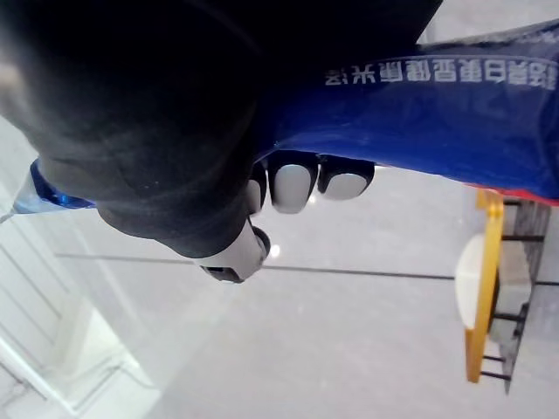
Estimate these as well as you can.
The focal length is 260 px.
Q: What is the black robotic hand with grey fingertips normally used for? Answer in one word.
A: Grasping
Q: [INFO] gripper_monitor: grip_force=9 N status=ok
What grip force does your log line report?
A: 9 N
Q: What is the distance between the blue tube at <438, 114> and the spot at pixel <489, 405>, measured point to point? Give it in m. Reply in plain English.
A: Estimated: 0.753 m.
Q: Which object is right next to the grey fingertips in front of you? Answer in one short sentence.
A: A shiny blue package with white writing is next to the grey fingertips.
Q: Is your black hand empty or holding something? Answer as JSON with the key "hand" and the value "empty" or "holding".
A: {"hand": "holding"}
